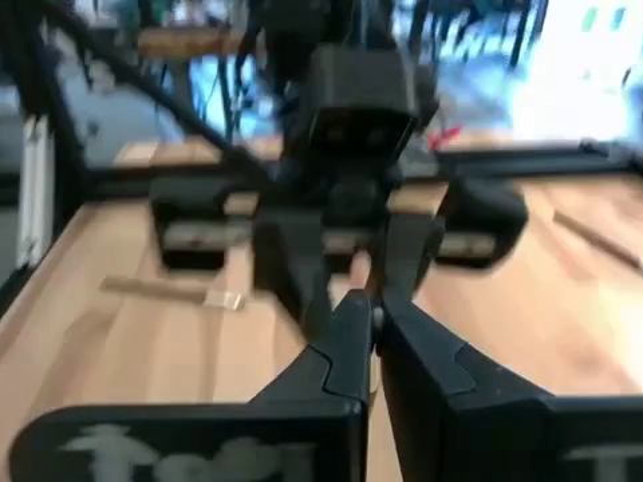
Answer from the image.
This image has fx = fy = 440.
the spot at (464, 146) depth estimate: 61 cm
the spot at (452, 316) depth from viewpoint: 37 cm
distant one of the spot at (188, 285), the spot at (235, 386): the spot at (188, 285)
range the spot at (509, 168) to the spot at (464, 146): 8 cm
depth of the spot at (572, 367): 32 cm
